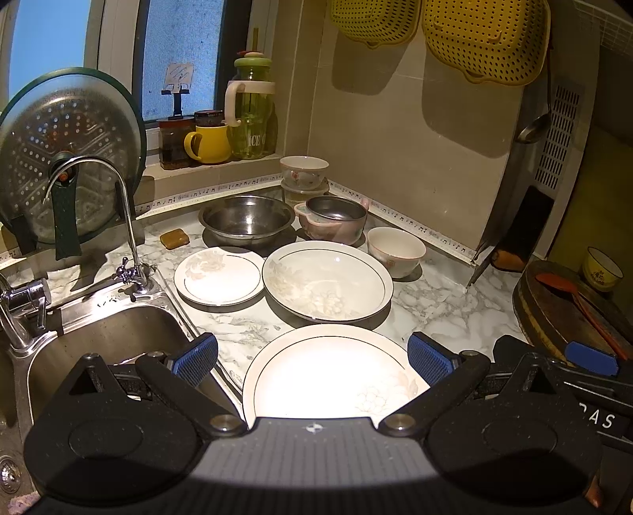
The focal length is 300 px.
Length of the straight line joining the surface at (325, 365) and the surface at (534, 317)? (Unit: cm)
Straight-line distance, the surface at (325, 365) to the surface at (534, 317): 39 cm.

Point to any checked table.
I can't find the checked table in this picture.

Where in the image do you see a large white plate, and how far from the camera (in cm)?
(328, 372), 33 cm

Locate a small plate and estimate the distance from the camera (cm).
(220, 275), 48 cm

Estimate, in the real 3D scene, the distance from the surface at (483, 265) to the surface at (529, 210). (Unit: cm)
The distance separating the surface at (483, 265) and the surface at (529, 210) is roughly 21 cm.

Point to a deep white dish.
(328, 280)

